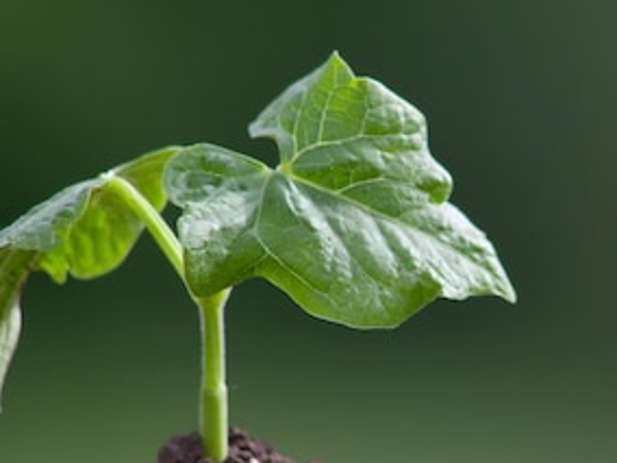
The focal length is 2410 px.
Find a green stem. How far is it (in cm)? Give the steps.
Pixel: (207, 314)
Edges: (116, 174), (224, 459)
Apparent size = sqrt((224 - 116)**2 + (459 - 174)**2) = 305 px
Real size ~ 4.5 cm
Depth = focal length * real size / apparent size = 2410 * 4.5 / 305 = 35.6 cm
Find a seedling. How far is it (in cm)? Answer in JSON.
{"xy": [250, 224], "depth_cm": 33.4}
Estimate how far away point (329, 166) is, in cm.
34.6
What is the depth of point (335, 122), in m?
0.352
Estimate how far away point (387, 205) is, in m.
0.343
